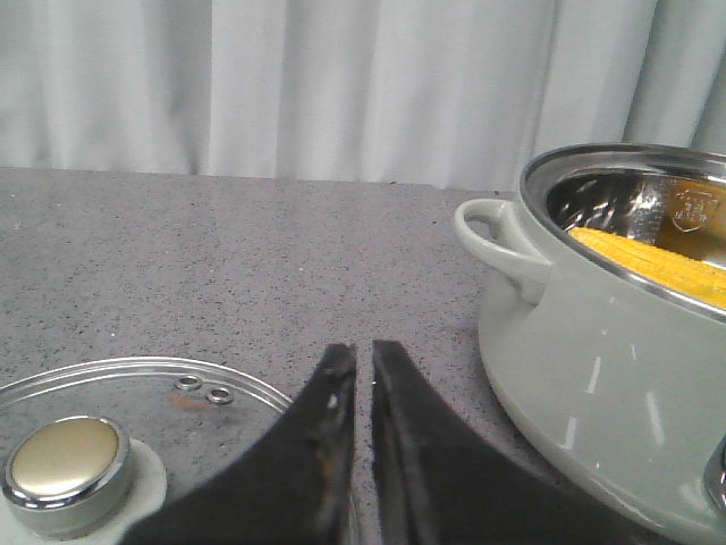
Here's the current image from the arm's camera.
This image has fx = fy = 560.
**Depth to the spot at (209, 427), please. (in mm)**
324 mm

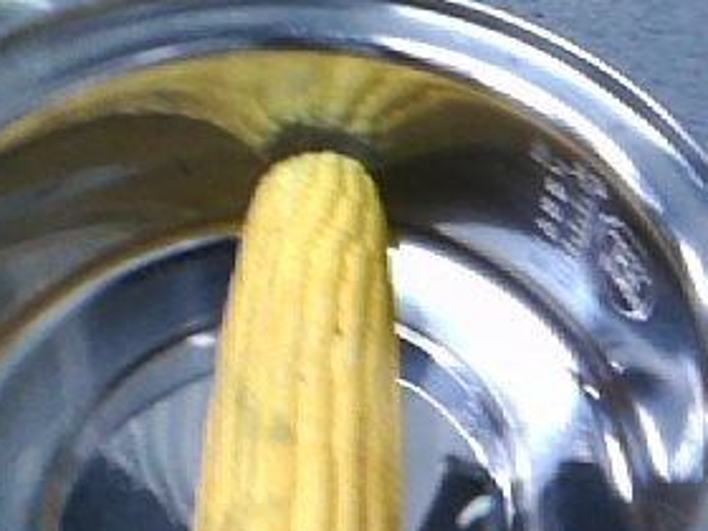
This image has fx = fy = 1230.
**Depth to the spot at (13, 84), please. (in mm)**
333 mm

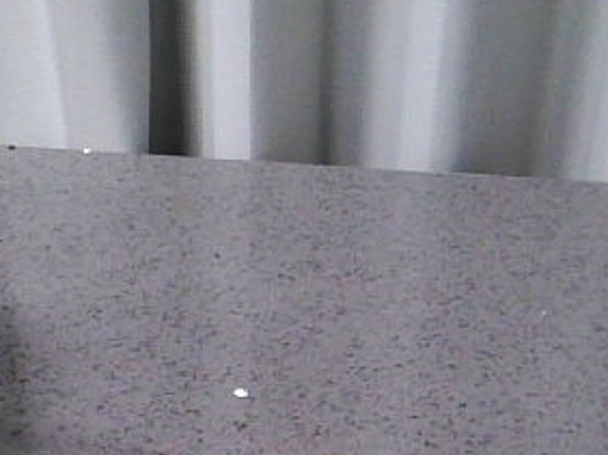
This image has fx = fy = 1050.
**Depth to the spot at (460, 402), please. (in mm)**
475 mm

